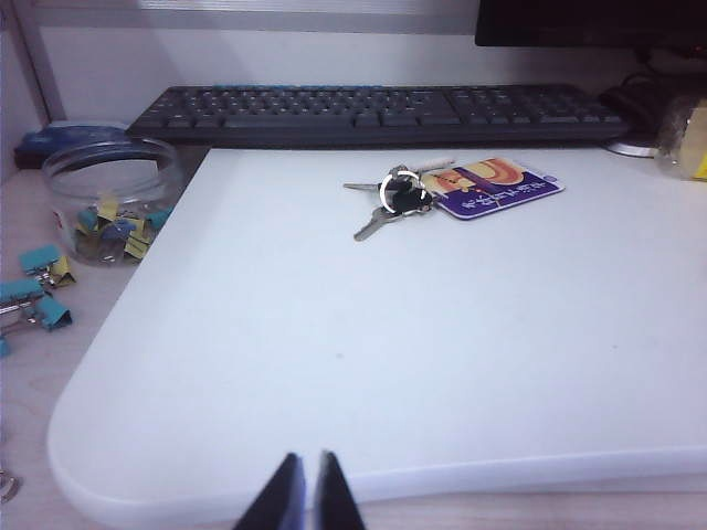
What distance is the tag at [487, 187] from the robot's fingertips? Answer: The gap between the jaw tips and the tag at [487, 187] is about 0.324 m.
In this image, how far are the gripper's fingertips from the black keyboard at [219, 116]? Answer: Straight-line range from the fingertips to the black keyboard: 0.413 m.
